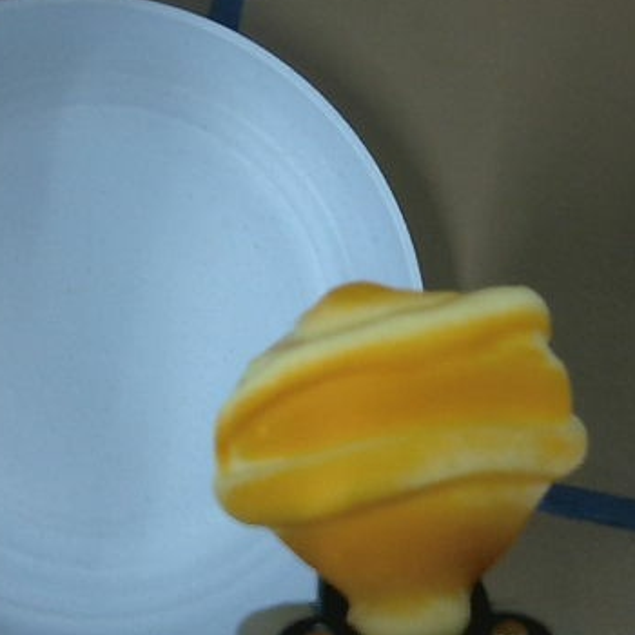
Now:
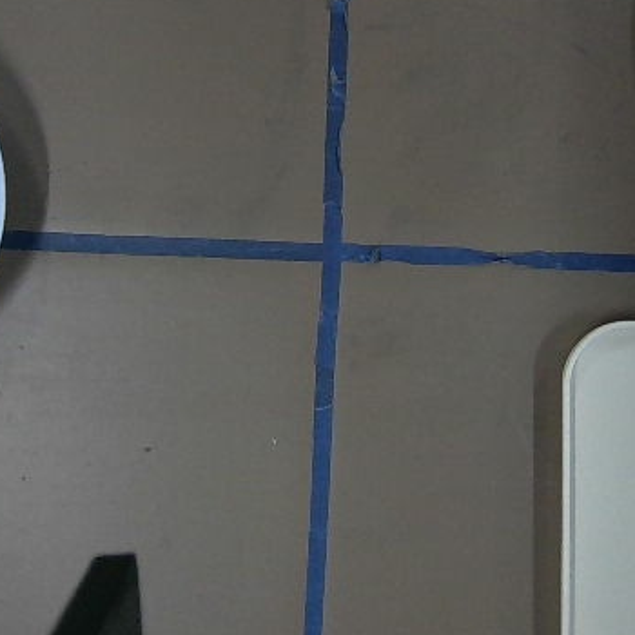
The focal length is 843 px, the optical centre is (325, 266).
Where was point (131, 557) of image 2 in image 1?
on the gripper
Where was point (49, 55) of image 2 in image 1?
[496, 175]
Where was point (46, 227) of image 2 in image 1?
hidden
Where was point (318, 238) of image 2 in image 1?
out of view
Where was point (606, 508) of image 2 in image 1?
out of view
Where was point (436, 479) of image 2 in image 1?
out of view
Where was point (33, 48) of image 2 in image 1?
[472, 160]
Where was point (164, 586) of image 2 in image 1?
out of view
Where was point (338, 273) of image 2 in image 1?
out of view
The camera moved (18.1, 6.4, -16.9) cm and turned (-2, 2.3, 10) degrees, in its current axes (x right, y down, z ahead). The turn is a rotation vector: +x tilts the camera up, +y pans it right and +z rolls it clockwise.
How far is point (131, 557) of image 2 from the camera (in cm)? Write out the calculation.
Same point in image 1: it moves with the camera, so can't triangulate
Estimated depth ≈ 14.7 cm
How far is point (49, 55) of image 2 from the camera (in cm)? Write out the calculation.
Same point in image 1: (496, 175)
Lens distortion: small
Corrected for the turn = (496, 175) rotated by (2, -2.3, -10) degrees = (441, 121)
Disparity in x = 441 - 49 = 392 px
Pixels from centre = 441 - 325 = 116 px
Depth = (focal length × move right - pixels from centre × move ahead) / disparity = (843 × 18.1 - 116 × (-16.9)) / 392 = (15258.3 - (-1960.4)) / 392 = 17218.7 / 392 = 43.9 cm
